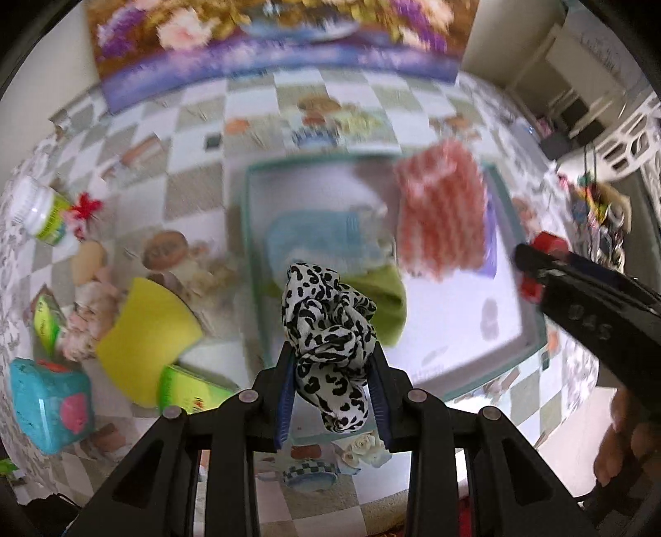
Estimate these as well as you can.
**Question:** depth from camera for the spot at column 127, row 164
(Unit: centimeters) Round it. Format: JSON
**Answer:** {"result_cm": 21}

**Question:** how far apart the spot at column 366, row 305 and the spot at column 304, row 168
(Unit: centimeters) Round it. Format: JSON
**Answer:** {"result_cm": 15}

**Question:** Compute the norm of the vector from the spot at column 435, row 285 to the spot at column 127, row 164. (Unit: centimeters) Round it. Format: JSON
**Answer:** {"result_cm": 37}

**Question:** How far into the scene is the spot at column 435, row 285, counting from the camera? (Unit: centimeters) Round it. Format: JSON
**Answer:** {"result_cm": 22}

